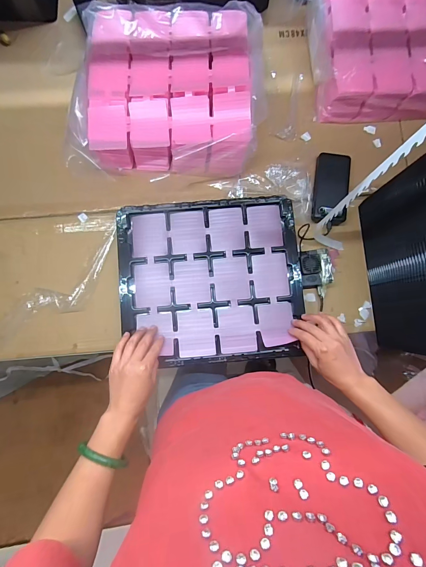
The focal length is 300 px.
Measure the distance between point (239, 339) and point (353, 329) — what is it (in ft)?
0.853

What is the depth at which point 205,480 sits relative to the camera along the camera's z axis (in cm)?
24.2

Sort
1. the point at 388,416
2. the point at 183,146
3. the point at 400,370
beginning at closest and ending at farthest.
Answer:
1. the point at 388,416
2. the point at 183,146
3. the point at 400,370

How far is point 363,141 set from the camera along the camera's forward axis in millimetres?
697

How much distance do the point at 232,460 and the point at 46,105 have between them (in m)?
0.824

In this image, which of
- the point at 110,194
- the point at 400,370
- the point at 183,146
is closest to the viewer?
the point at 183,146

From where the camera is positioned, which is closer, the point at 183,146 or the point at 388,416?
the point at 388,416

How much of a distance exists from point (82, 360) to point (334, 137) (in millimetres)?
1254

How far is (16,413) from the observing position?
1246 millimetres

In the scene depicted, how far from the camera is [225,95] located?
0.579 m

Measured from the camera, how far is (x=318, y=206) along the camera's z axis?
0.662 meters

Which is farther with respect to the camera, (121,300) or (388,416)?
(121,300)

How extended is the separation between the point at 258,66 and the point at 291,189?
0.822ft

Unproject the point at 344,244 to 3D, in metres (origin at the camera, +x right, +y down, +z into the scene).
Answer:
(0.301, -0.090, 0.679)

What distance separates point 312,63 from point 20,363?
148.0 centimetres

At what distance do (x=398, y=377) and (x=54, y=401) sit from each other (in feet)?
4.335

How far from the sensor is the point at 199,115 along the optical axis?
0.579 metres

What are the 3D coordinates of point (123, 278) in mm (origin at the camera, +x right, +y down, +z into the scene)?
(-182, -10, 603)

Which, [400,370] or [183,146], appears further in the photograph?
[400,370]

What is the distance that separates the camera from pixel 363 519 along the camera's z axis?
0.685 feet

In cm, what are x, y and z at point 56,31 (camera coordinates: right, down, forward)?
(-37.3, -60.4, 71.0)

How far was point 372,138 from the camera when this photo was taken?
70.3 cm

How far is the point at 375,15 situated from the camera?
62.6cm
